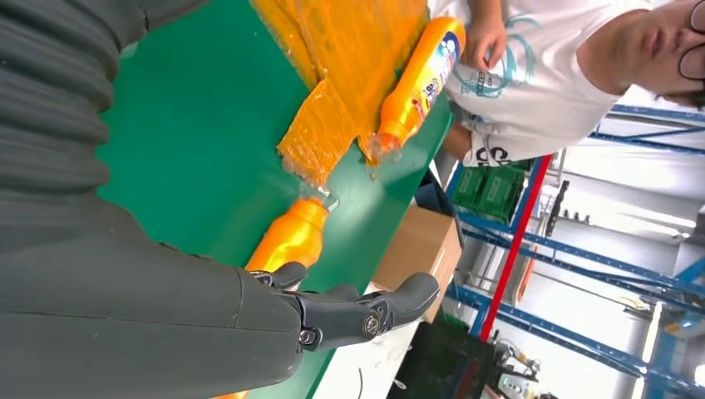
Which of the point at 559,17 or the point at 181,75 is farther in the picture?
the point at 559,17

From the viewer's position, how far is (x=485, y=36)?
679 millimetres

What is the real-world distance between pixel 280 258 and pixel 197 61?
0.771ft

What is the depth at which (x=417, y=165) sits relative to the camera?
2.712 ft

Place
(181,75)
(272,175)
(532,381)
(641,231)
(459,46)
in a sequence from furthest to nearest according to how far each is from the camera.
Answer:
(641,231) > (532,381) > (459,46) > (272,175) > (181,75)

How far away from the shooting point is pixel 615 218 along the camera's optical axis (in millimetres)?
4678

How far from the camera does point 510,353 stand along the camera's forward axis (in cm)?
339.9

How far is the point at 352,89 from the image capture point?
0.538 m

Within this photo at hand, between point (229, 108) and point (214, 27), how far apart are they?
79mm

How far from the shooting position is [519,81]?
74.8 cm

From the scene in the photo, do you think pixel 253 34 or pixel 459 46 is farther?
pixel 459 46

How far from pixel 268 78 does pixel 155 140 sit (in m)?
0.150

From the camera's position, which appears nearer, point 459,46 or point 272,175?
point 272,175

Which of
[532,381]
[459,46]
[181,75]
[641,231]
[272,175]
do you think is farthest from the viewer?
[641,231]

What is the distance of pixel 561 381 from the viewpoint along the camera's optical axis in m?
3.333

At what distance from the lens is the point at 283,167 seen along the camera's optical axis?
1.572 ft

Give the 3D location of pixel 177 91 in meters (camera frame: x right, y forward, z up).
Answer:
(-0.165, 0.337, 0.106)

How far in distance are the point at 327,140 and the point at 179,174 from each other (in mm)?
223

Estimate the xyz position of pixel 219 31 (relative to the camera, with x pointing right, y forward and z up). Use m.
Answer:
(-0.131, 0.355, 0.173)

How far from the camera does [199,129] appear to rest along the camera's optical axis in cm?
36.6

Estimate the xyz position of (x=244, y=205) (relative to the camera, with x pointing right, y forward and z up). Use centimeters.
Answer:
(-13.2, 44.4, -0.2)

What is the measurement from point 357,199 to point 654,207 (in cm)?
544.1

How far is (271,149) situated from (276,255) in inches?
5.28
